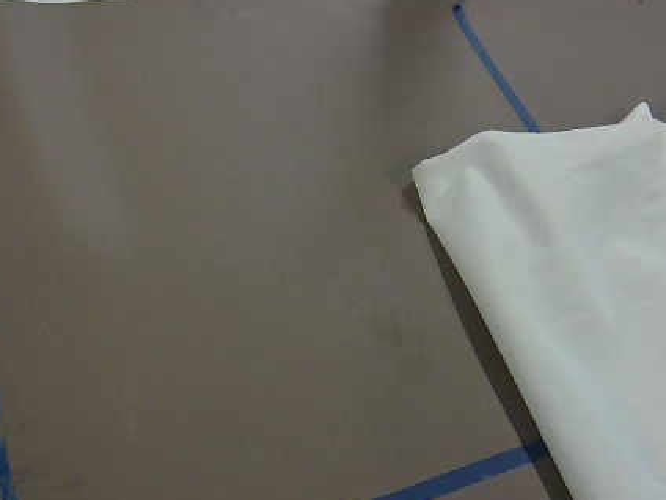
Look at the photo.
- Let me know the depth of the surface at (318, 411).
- 38.9 cm or so.
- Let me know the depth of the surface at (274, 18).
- 55.8 cm or so.
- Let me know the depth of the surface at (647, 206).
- 52.3 cm or so.
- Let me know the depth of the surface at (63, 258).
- 40.8 cm or so.
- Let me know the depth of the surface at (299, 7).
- 57.1 cm or so.
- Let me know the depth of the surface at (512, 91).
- 56.5 cm or so.
